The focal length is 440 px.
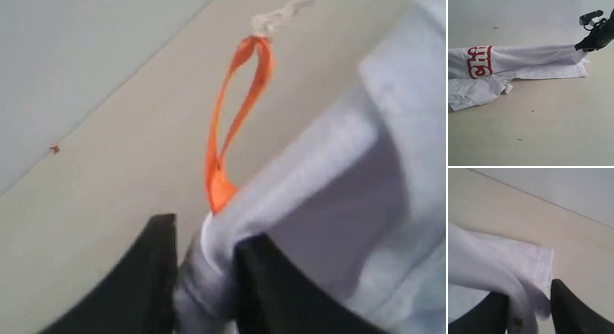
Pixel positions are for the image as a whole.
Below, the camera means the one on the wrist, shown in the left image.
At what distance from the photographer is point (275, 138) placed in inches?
9.77

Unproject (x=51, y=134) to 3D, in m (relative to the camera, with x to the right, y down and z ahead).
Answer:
(-0.137, -0.026, 0.350)

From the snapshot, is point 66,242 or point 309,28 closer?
point 309,28

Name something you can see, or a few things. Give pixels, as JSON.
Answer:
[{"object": "orange loop tag", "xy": [237, 122]}]

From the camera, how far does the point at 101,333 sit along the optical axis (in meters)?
0.068

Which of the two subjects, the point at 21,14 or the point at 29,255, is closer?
the point at 21,14

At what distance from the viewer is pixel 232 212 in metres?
0.108

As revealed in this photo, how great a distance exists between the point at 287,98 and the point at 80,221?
173mm

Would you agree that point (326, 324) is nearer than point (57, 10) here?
Yes

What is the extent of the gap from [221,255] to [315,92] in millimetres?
159

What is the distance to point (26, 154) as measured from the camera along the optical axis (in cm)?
36.0

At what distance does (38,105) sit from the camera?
31.9 cm

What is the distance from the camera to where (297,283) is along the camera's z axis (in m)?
0.084

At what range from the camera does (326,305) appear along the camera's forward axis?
0.078 meters

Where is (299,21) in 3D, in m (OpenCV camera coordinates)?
(0.045, -0.085, 0.258)

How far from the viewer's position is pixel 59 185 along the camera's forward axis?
0.343 metres
